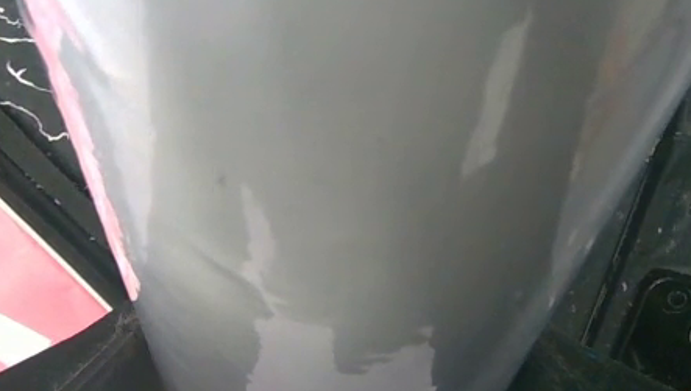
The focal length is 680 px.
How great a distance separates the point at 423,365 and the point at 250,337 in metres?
0.020

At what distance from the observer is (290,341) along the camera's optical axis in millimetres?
73

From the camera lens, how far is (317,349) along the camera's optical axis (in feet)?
0.241

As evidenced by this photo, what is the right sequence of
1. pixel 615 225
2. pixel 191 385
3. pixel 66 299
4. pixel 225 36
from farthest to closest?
1. pixel 66 299
2. pixel 615 225
3. pixel 191 385
4. pixel 225 36

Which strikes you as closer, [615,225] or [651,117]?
[651,117]

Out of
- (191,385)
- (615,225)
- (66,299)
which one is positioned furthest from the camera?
(66,299)

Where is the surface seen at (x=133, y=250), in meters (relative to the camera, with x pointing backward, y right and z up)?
(-0.077, -0.024, -0.006)

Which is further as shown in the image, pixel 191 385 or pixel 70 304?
pixel 70 304

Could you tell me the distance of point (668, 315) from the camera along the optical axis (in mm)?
318

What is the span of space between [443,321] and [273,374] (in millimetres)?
22

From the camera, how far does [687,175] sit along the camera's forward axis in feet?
0.989

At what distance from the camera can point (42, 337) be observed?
353mm

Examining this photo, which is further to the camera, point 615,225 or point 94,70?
point 615,225

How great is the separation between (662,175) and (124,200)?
28.7 cm

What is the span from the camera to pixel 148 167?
62mm

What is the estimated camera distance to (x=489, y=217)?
0.061m

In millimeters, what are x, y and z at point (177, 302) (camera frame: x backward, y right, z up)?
(-78, -19, -12)

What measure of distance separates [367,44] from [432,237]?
20 millimetres

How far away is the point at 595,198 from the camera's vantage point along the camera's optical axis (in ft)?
0.219

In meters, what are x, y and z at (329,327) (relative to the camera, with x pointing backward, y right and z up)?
(-0.070, -0.002, -0.014)

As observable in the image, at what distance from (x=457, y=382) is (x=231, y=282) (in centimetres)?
3.4

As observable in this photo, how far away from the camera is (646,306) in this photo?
1.048 ft
